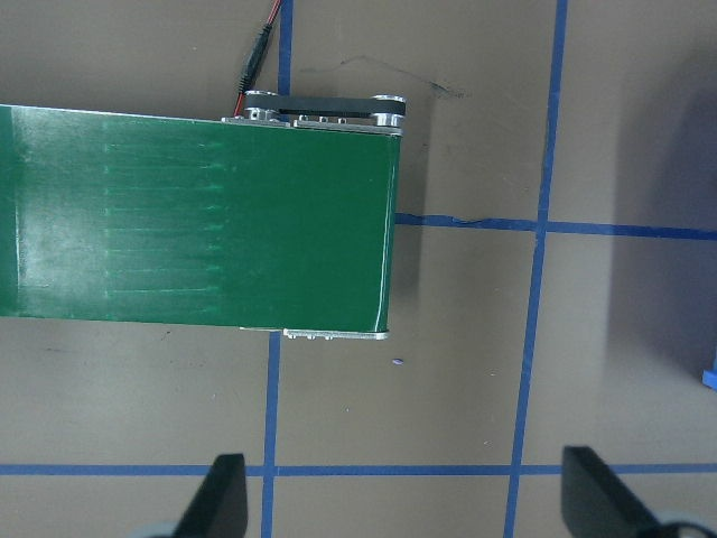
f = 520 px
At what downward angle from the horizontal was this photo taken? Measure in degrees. 80°
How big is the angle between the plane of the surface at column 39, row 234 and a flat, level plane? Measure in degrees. 2°
